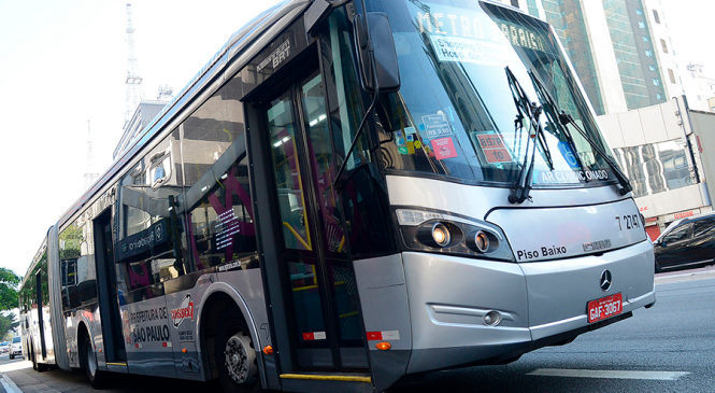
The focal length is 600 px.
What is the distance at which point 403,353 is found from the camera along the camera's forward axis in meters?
3.61

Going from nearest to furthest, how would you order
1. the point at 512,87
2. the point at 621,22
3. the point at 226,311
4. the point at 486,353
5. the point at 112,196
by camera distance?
the point at 486,353, the point at 512,87, the point at 226,311, the point at 112,196, the point at 621,22

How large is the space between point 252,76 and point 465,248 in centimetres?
251

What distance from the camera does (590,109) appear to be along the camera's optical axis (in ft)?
16.4

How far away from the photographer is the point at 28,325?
18375mm

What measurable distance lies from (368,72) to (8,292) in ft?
269

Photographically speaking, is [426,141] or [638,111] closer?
[426,141]

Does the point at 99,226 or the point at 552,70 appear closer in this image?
the point at 552,70

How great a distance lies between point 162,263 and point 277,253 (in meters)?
2.55

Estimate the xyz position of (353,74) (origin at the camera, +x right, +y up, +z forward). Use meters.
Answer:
(-0.03, 0.79, 3.90)

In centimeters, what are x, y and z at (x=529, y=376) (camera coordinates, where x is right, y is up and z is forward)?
(151, -158, 531)

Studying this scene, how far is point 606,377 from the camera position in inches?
186

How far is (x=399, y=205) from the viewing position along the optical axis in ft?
12.0

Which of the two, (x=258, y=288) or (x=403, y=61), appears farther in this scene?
(x=258, y=288)

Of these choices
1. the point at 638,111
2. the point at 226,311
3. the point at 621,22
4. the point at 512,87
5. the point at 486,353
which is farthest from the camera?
the point at 621,22

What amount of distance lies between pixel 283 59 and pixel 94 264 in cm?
687

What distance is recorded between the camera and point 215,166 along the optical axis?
18.7 ft

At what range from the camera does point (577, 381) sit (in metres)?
4.75

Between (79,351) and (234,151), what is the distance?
762cm

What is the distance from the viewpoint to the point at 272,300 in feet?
16.1

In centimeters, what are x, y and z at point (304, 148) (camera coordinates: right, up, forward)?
(-41, 38, 471)

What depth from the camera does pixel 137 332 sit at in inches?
312

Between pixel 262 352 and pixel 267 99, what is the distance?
2.12 meters
